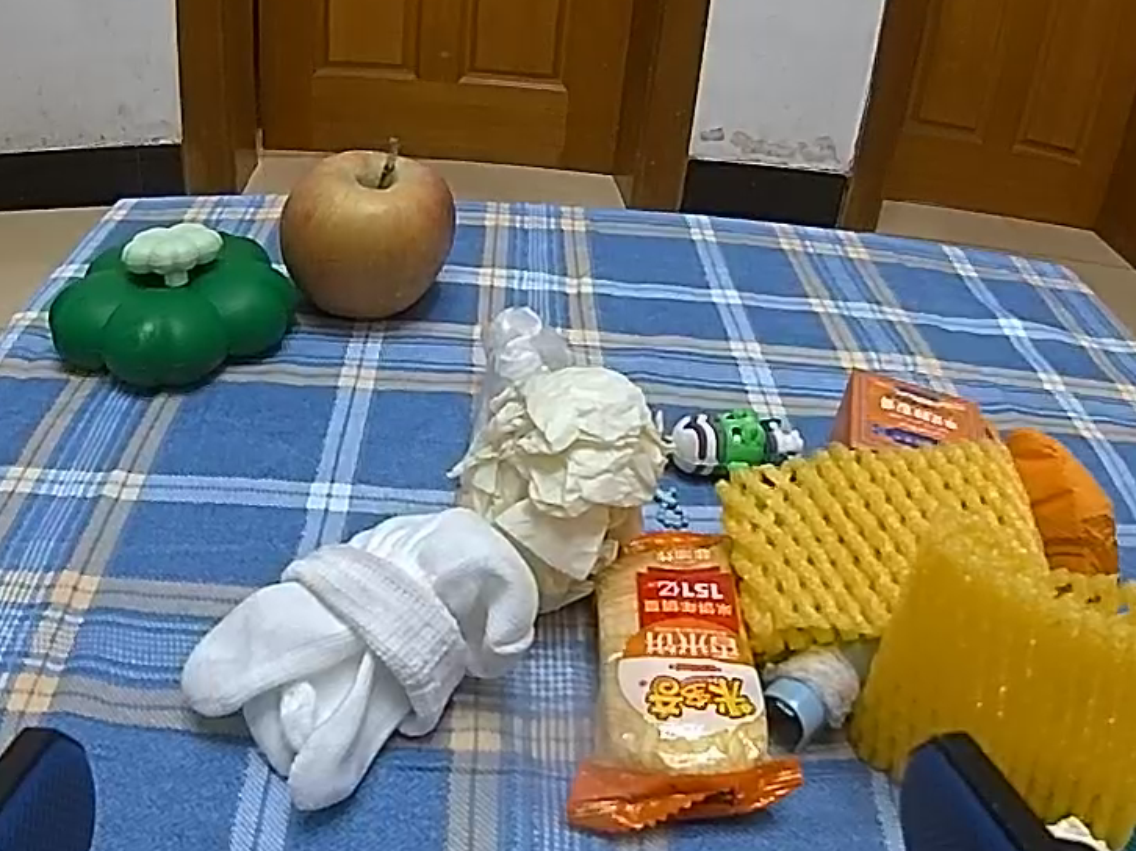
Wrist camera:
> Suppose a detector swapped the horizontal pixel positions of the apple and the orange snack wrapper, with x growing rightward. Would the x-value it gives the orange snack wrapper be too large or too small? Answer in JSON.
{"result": "too small"}
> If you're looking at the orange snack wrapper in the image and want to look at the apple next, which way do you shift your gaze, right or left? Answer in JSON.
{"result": "left"}
